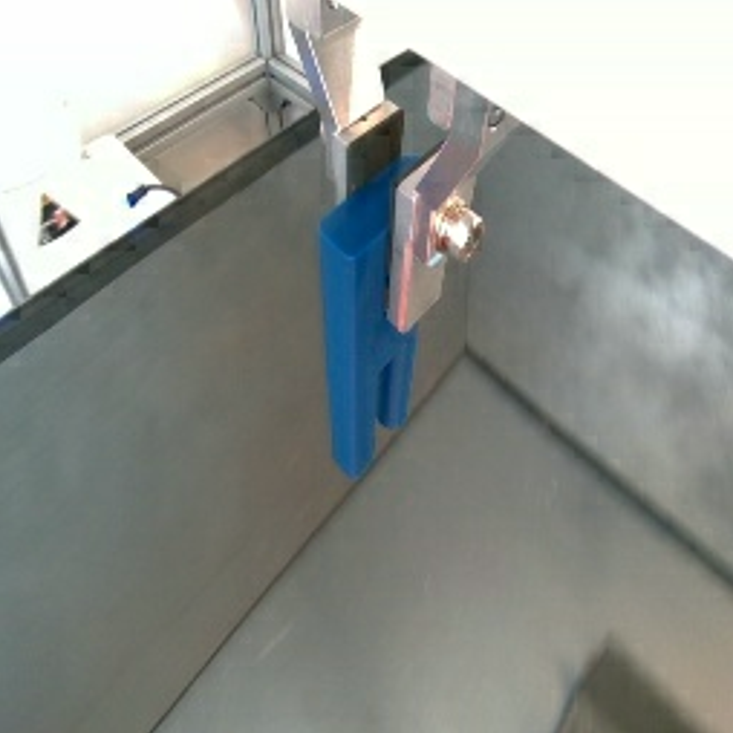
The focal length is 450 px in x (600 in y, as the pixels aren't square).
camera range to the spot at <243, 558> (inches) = 14
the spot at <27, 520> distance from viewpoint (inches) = 11
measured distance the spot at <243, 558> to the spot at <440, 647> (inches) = 6
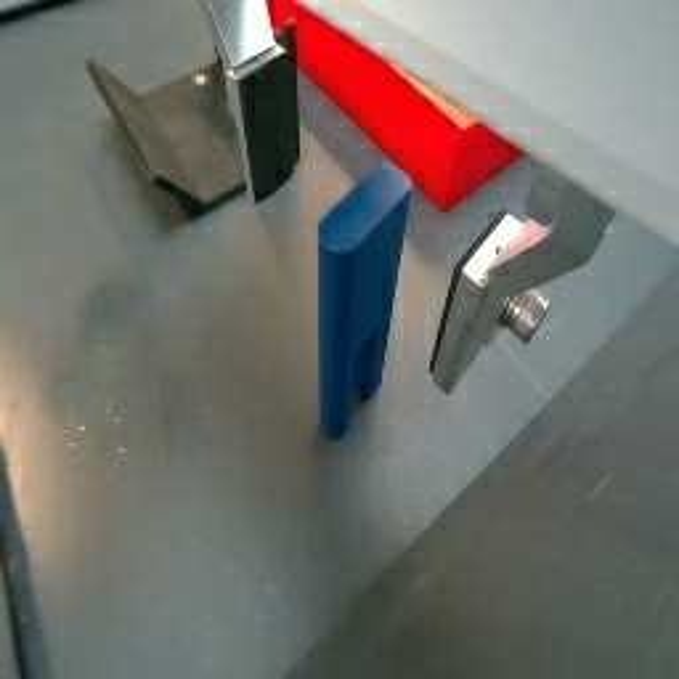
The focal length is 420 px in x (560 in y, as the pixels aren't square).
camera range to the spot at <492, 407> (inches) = 9
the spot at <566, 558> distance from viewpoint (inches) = 5
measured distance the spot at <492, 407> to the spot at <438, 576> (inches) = 3
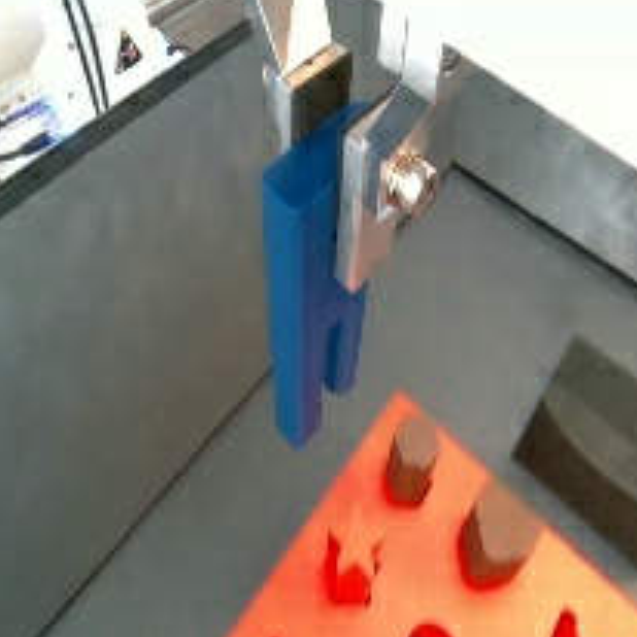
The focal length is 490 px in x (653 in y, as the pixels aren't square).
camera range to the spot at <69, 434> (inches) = 15
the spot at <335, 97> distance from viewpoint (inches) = 6
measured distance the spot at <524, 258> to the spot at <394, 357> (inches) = 7
